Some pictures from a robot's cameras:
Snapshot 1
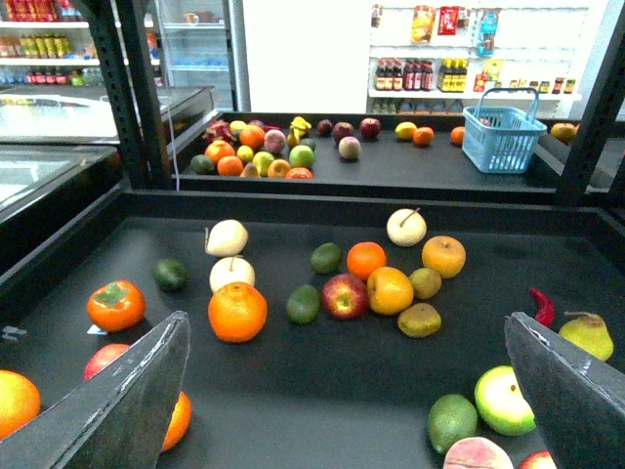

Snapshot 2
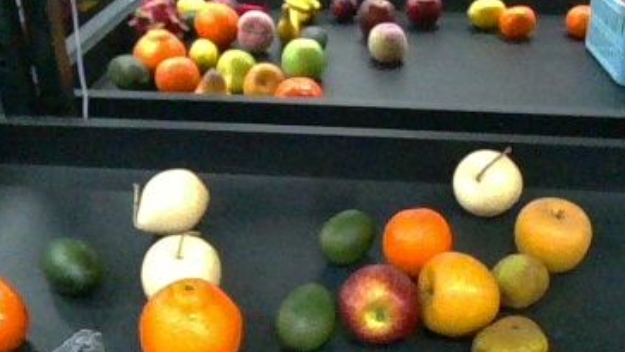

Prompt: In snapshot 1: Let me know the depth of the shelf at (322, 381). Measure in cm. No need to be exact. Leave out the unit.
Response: 59

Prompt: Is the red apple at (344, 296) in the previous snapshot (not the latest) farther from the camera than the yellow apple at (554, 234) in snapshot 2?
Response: nope

